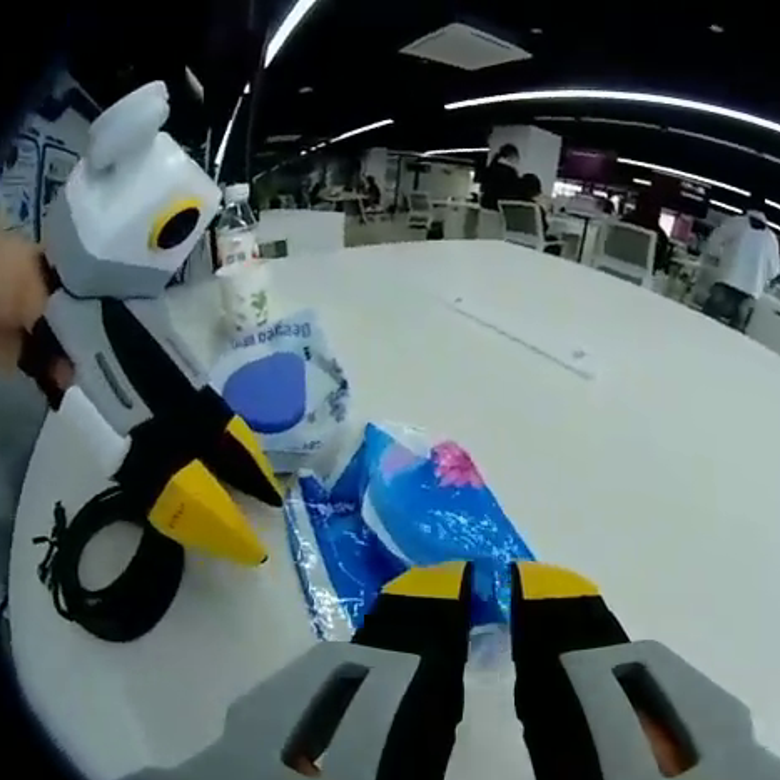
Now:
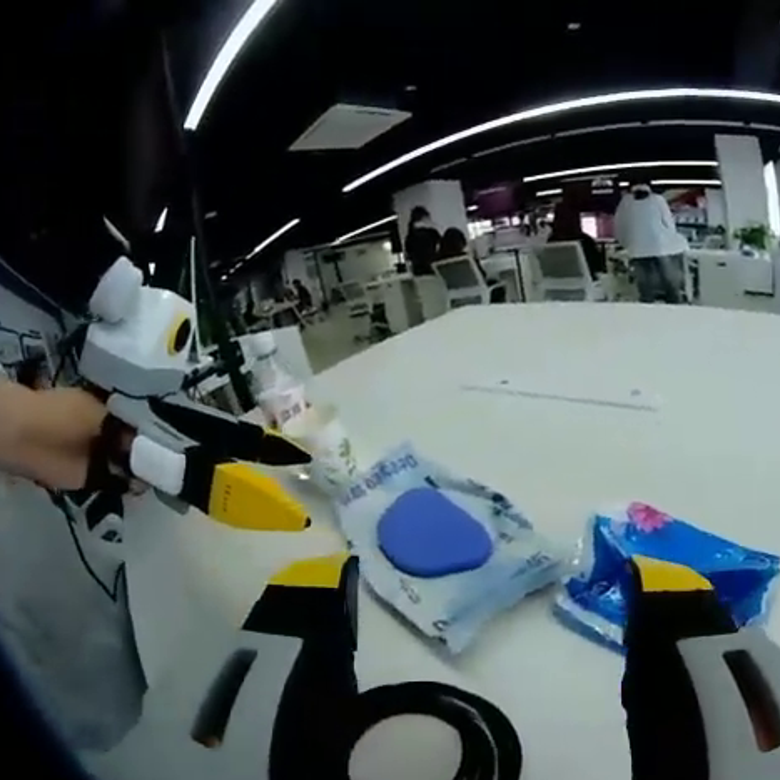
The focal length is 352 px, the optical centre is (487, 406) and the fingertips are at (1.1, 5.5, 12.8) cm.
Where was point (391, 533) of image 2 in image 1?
[239, 379]
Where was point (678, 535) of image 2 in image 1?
[473, 504]
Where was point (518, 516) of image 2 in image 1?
[340, 406]
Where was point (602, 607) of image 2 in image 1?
[324, 529]
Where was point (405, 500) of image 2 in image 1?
[272, 358]
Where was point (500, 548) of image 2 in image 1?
[299, 425]
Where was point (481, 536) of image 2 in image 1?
[296, 409]
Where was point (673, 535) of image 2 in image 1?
[468, 501]
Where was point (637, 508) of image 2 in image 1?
[449, 450]
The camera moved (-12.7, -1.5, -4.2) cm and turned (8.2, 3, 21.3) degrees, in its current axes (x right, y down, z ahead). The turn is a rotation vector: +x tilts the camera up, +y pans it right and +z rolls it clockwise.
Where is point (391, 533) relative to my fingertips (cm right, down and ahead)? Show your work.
In image 1: (239, 379)
Lens distortion: too large to triangulate
Depth by eye ≈ 26.6 cm
Right of the camera ≈ -7.8 cm
Down from the camera ≈ 10.4 cm
Offset = (right, down, depth) - fingertips = (-7.8, 10.4, 26.6) - (1.1, 5.5, 12.8) = (-8.9, 4.9, 13.8) cm
Would the fingertips close on that exact spot? no
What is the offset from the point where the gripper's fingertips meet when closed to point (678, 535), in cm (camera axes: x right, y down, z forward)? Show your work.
In image 1: (473, 504)
Lens distortion: too large to triangulate
Depth by eye ≈ 21.2 cm
Right of the camera ≈ 13.7 cm
Down from the camera ≈ 9.2 cm
Offset = (right, down, depth) - fingertips = (13.7, 9.2, 21.2) - (1.1, 5.5, 12.8) = (12.6, 3.7, 8.4) cm
Would the fingertips close on that exact spot? no
